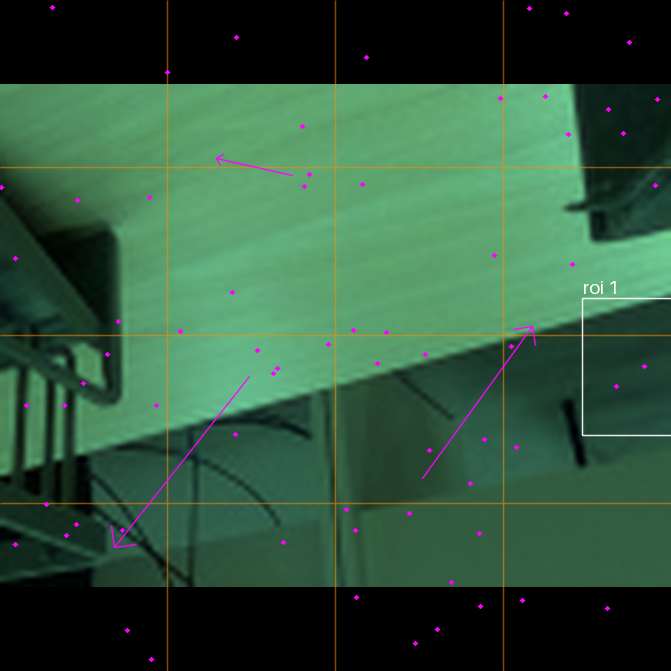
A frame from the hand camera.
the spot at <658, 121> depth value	0.08 m
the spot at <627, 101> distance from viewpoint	0.09 m
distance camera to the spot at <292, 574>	1.71 m
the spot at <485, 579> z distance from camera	1.59 m
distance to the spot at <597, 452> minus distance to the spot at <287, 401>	0.42 m
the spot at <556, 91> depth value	0.30 m
